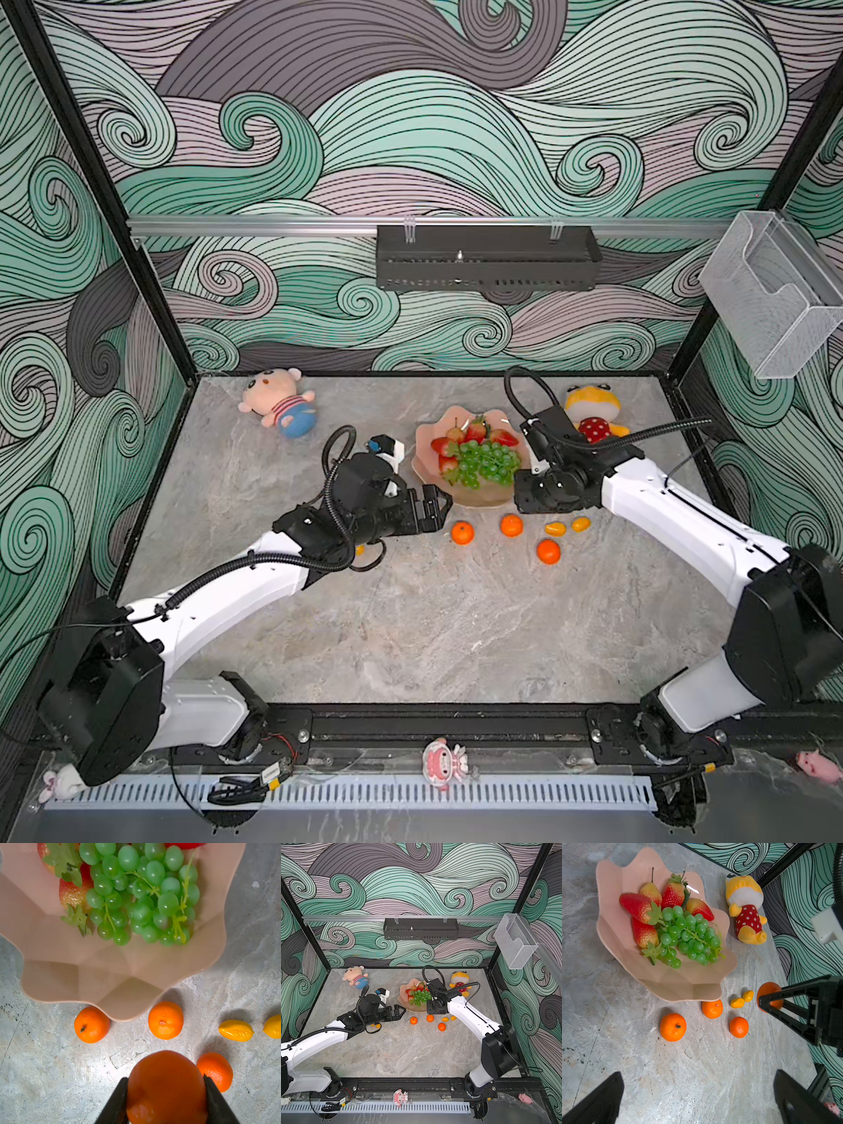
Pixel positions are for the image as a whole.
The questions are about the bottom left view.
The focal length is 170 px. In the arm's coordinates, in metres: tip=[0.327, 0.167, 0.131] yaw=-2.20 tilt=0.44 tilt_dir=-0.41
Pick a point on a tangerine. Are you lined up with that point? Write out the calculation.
Tangerine: pixel (165, 1101)
Going straight down, the gripper lands at: (164, 1086)
Offset right in the picture ≈ 0.002 m
Offset up in the picture ≈ 0.007 m, ignoring height (the point only appears below the landing spot because of the viewpoint)
Picture right, in the arm's axes = (cos(yaw), sin(yaw)) = (cos(-2.20), sin(-2.20)) = (-0.589, -0.808)
Picture up, in the arm's axes = (-sin(yaw), cos(yaw)) = (0.808, -0.589)
Move = offset right * picture right + offset up * picture up = 0.002 * (-0.589, -0.808) + 0.007 * (0.808, -0.589) = (0.004, -0.006) m
New position = tip + move = (0.327, 0.167) + (0.004, -0.006) = (0.331, 0.161) m
Distance to move = sqrt(0.004^2 + (-0.006)^2) = 0.007 m
Lined up (within 0.02 m)? 0.007 < 0.02, so yes
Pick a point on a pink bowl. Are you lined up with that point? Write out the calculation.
Pink bowl: pixel (75, 967)
Going straight down, the gripper lands at: (164, 1086)
Offset right in the picture ≈ -0.113 m
Offset up in the picture ≈ 0.072 m
Picture right, in the arm's axes = (cos(yaw), sin(yaw)) = (cos(-2.20), sin(-2.20)) = (-0.589, -0.808)
Picture up, in the arm's axes = (-sin(yaw), cos(yaw)) = (0.808, -0.589)
Move = offset right * picture right + offset up * picture up = -0.113 * (-0.589, -0.808) + 0.072 * (0.808, -0.589) = (0.125, 0.049) m
New position = tip + move = (0.327, 0.167) + (0.125, 0.049) = (0.452, 0.216) m
Distance to move = sqrt(0.125^2 + 0.049^2) = 0.134 m
Lined up (within 0.02 m)? 0.134 >= 0.02, so no
